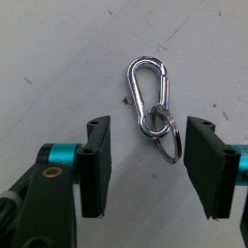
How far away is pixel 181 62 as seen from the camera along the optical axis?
134mm

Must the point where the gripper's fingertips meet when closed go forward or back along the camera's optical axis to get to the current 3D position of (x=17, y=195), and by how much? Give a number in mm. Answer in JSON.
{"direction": "back", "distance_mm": 44}

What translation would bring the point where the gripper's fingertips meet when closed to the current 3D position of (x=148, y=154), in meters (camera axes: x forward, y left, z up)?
(0.010, -0.001, -0.010)

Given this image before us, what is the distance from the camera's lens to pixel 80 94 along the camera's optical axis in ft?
0.41

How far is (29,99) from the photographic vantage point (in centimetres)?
12.4

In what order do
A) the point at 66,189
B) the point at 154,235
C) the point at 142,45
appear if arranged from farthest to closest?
the point at 142,45, the point at 154,235, the point at 66,189

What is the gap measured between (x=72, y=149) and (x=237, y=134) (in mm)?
96

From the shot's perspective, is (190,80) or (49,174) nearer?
(49,174)

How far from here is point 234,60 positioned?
0.449 feet

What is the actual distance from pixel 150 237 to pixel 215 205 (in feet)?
0.18

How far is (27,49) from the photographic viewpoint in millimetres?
130

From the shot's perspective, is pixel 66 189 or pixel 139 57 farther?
pixel 139 57

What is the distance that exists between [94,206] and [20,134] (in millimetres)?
69

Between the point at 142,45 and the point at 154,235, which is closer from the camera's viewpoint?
the point at 154,235

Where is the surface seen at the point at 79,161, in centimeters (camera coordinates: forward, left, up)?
(7.1, 1.4, -1.2)

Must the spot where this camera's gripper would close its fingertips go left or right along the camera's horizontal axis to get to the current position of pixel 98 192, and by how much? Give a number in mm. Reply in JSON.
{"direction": "left", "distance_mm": 20}

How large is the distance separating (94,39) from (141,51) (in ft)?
0.09

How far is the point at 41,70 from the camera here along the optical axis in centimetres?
12.8

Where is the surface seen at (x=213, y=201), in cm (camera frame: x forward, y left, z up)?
(7.1, -2.8, -2.5)

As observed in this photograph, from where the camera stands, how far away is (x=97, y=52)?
13.2 cm

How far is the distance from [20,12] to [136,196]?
0.13 meters

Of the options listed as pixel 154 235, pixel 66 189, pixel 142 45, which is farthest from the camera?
pixel 142 45

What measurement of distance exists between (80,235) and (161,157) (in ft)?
0.19

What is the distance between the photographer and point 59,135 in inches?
4.77

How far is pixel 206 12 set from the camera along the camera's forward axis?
0.14m

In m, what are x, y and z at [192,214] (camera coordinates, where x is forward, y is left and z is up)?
(0.117, -0.036, -0.048)

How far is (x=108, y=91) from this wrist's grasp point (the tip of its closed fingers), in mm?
36
